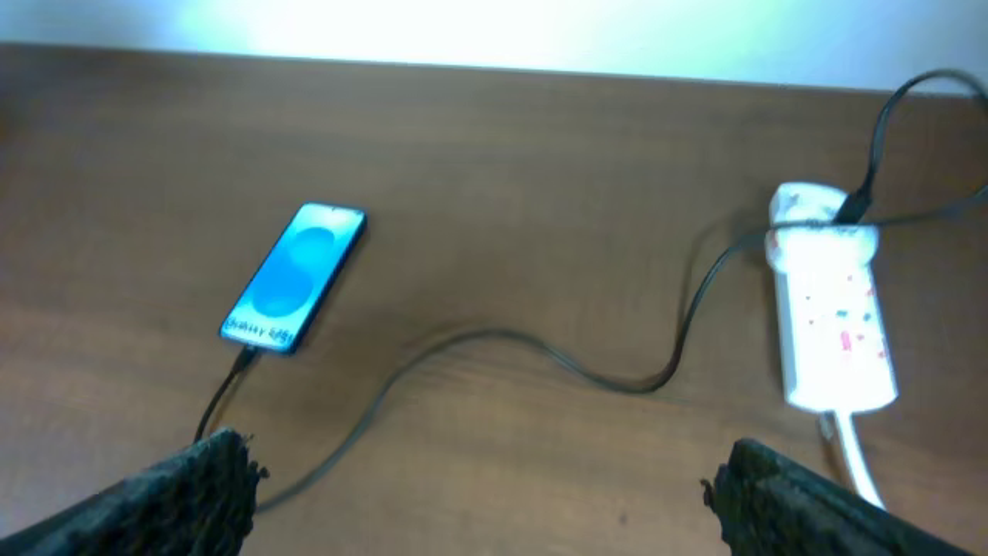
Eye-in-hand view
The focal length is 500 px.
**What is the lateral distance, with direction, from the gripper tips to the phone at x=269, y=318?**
19.2 centimetres left

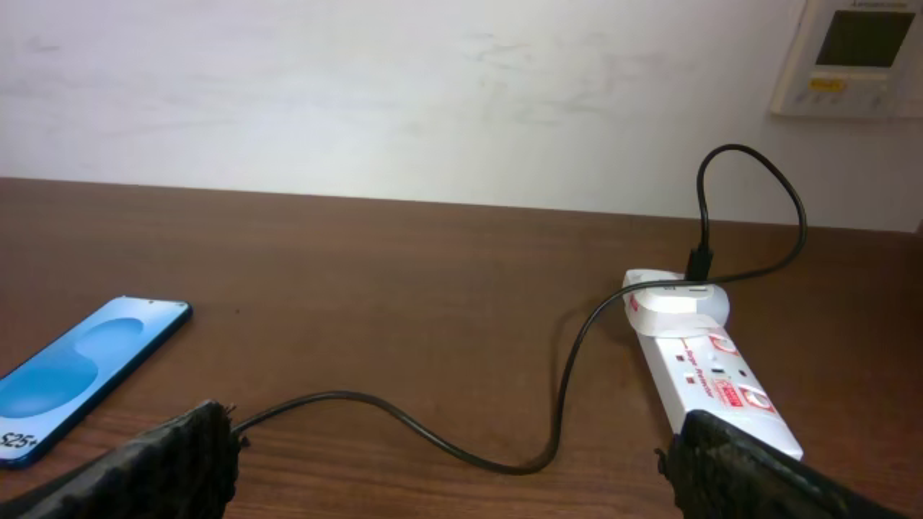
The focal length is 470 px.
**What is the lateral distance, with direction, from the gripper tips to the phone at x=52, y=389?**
26.9 centimetres left

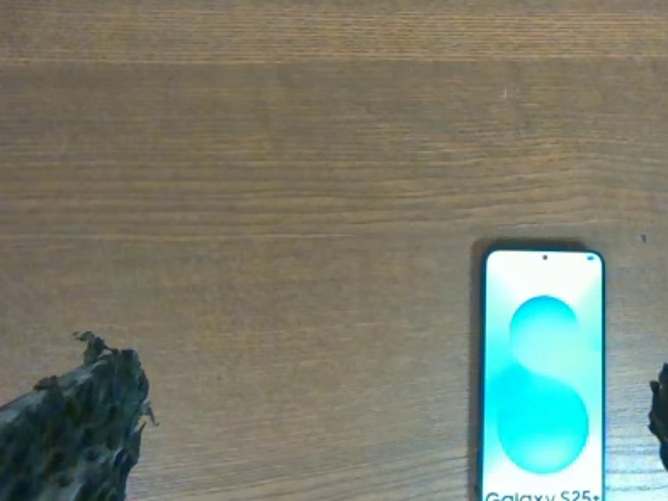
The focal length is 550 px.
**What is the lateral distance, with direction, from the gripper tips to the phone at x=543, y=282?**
8.0 centimetres right

